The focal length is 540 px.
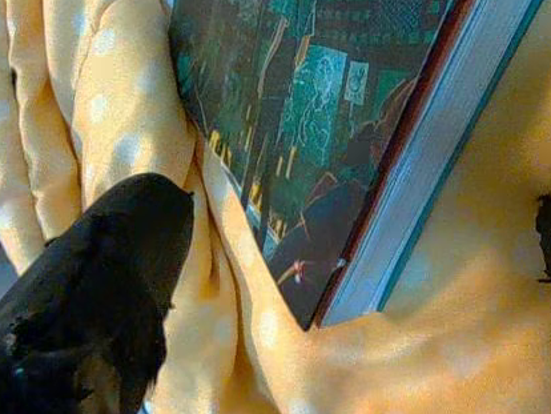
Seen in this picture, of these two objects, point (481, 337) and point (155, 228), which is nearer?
point (155, 228)

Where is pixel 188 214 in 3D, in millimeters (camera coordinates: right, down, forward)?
(-16, 1, 106)

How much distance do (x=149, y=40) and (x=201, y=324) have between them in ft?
0.344

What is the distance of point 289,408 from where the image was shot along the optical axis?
5.63 inches

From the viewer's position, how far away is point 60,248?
7.5 cm

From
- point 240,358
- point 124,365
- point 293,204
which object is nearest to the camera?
point 124,365

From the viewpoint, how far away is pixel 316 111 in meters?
0.118

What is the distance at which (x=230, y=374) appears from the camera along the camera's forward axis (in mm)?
163

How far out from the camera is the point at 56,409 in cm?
6.2

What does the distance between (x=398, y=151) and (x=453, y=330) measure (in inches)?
1.71

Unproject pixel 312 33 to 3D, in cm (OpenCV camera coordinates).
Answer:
(0.8, -3.9, 11.8)

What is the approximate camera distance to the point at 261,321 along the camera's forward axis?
0.490 feet

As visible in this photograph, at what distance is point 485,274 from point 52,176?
17.1 cm

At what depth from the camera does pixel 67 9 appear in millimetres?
219

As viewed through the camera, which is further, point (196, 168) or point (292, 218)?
point (196, 168)

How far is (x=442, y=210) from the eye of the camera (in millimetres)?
110

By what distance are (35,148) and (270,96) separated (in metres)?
0.123

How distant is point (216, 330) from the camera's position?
163 millimetres

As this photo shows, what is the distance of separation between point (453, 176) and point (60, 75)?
0.583ft

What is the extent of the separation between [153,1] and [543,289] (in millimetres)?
173

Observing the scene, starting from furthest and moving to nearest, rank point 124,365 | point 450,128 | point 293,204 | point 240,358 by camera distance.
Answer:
point 240,358 > point 293,204 > point 450,128 > point 124,365

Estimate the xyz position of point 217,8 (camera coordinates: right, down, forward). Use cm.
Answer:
(-1.8, -6.3, 16.8)
